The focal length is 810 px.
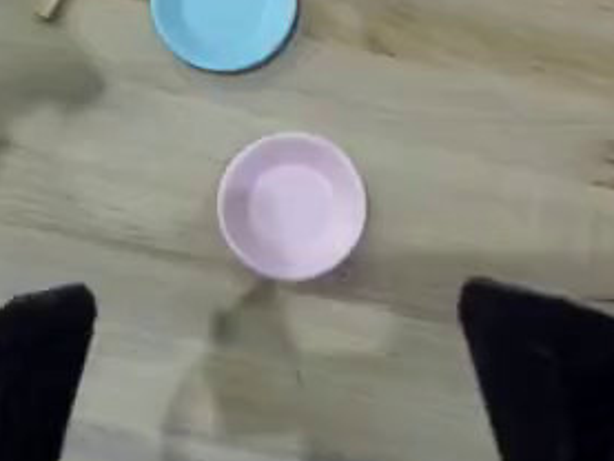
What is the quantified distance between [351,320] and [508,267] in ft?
0.29

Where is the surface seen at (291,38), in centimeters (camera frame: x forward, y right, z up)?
(44.4, -0.9, 10.5)

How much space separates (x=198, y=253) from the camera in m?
0.44

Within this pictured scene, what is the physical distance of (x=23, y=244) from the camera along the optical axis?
43.5 cm

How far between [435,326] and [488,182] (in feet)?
0.27

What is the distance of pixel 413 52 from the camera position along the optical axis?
446 millimetres

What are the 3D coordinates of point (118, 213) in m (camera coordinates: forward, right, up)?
(0.437, -0.103, 0.009)

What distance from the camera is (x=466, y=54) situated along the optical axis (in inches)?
17.60

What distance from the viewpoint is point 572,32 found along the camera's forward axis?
449 millimetres

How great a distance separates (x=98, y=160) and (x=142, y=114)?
1.38 inches

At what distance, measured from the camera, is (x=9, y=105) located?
0.44 m

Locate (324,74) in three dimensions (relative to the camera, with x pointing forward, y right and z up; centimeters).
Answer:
(44.5, 0.9, 8.5)

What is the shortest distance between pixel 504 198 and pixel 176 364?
7.79 inches

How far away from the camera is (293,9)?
0.43m

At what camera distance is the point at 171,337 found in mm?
434

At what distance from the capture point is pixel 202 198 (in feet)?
1.44

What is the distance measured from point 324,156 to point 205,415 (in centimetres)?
15.2

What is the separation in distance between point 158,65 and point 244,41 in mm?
50
